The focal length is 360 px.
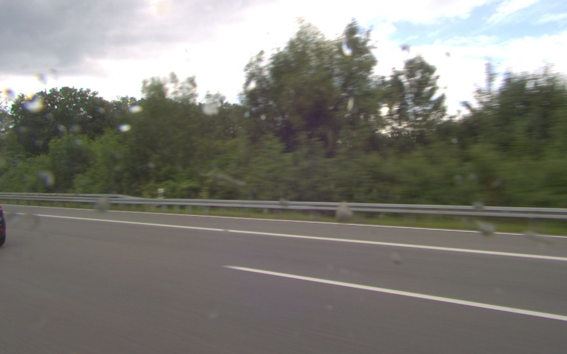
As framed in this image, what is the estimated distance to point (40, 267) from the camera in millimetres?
6659

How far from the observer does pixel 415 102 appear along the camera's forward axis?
30024 millimetres

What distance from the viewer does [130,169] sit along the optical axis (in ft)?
87.8

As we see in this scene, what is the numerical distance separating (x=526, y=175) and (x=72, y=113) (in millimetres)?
89543

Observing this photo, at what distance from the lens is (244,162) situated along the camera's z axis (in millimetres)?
23683

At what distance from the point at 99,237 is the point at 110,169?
20.7 m

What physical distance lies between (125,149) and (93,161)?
6309 mm

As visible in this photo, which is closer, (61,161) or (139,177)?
(139,177)

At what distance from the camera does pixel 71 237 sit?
1062 cm

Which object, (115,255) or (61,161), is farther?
(61,161)

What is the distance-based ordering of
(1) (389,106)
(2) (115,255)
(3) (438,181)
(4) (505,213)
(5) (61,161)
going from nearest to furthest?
(2) (115,255)
(4) (505,213)
(3) (438,181)
(1) (389,106)
(5) (61,161)

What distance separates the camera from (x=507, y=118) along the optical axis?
2326cm

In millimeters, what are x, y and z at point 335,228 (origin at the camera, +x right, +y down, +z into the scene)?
(1791, 1691, 12300)

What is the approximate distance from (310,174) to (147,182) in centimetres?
1316

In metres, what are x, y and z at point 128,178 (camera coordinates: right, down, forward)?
(-11.00, 0.12, 26.25)

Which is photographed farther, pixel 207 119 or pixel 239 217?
pixel 207 119

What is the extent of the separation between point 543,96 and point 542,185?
13259 millimetres

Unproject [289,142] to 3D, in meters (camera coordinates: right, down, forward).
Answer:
(0.58, -2.98, 32.22)

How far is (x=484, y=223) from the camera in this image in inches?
500

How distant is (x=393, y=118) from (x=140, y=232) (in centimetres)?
2508

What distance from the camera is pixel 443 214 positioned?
41.1 ft

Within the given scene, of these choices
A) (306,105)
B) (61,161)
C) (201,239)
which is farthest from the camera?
(61,161)

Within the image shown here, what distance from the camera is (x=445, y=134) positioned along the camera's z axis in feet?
96.0
